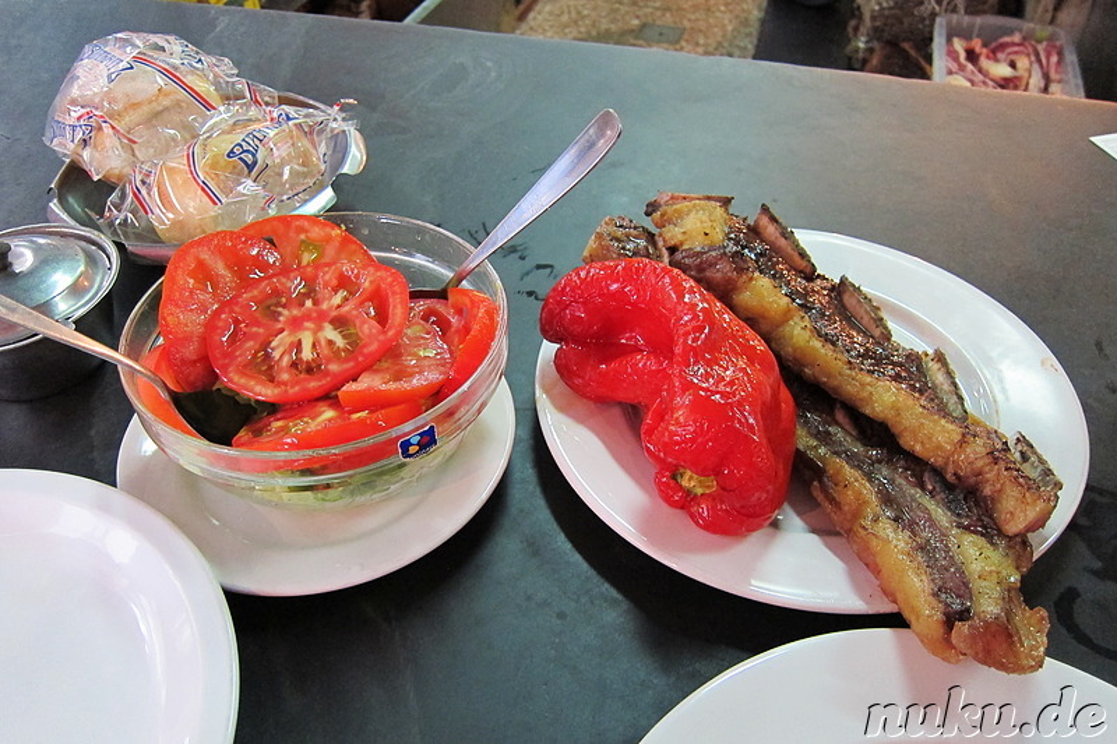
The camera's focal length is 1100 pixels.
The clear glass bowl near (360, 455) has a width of 147 mm.
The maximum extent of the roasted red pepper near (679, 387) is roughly 134 mm.
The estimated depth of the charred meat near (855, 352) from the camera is 514 mm.
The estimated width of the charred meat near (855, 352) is 43 mm.
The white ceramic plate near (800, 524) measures 223 mm across.
